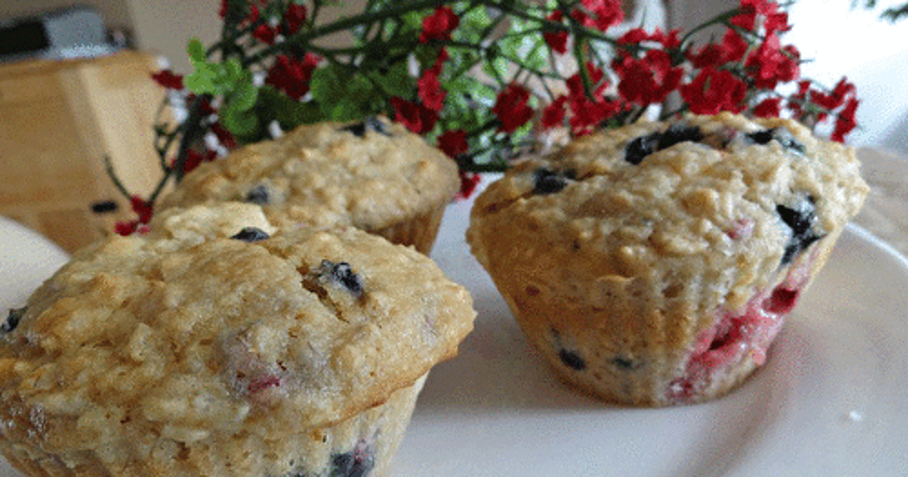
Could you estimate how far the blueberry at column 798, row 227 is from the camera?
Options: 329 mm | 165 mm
165 mm
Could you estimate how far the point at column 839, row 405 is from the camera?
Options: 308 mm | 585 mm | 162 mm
162 mm
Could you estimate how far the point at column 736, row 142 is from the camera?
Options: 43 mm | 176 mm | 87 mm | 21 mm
176 mm
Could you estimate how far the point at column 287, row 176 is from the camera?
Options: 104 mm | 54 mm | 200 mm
200 mm
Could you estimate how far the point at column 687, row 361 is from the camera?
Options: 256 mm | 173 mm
173 mm
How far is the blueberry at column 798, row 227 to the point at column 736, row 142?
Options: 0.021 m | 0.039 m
0.021 m
